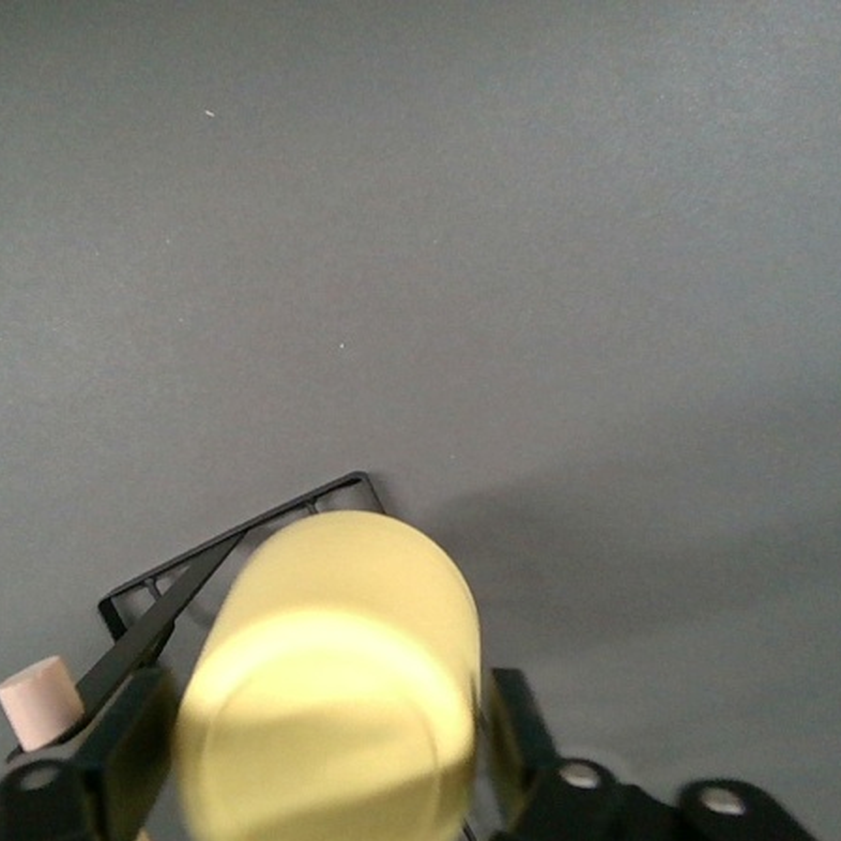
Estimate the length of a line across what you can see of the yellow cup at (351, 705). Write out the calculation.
Actual size ≈ 5.5 cm
Endpoints: (181, 705), (479, 705)
Size in pixels = 479 - 181 = 298 px
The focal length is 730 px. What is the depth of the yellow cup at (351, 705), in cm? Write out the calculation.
Distance = focal length × actual size / size in pixels = 730 × 5.5 / 298 = 13.5 cm
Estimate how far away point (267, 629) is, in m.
0.129
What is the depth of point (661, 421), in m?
0.310
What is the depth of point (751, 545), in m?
0.314
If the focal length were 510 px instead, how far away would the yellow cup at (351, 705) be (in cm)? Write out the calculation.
Distance = focal length × actual size / size in pixels = 510 × 5.5 / 298 = 9.4 cm
